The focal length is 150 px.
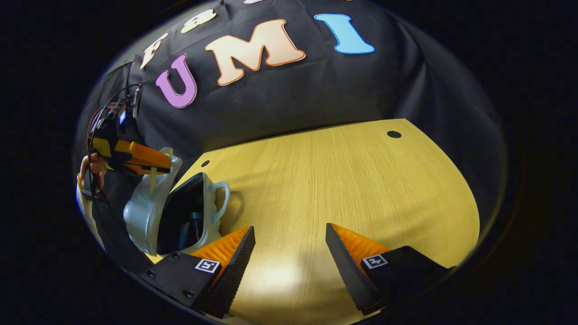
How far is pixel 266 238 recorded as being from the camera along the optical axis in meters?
0.273

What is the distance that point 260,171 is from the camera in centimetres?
47.5

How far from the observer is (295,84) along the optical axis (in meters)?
0.468

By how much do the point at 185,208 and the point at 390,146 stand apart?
2.406 ft

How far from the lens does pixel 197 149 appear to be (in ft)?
2.428

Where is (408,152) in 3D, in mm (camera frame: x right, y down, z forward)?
(376, -51, 337)

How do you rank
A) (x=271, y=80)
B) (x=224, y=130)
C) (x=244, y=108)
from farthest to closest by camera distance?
(x=224, y=130), (x=244, y=108), (x=271, y=80)

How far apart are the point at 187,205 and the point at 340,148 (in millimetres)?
567

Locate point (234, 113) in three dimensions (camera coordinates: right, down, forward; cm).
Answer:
(-24.0, -27.0, 57.1)

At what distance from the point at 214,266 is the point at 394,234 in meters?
0.289

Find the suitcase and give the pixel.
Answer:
(144, 212)

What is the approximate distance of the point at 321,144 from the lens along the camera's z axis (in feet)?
1.665

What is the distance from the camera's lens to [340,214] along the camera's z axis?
0.275m

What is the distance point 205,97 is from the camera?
20.00 inches

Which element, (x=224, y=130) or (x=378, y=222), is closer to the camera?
(x=378, y=222)

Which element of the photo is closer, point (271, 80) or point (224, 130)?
point (271, 80)

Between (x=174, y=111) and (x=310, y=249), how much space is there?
0.902 m

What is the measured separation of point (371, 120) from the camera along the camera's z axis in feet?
1.755
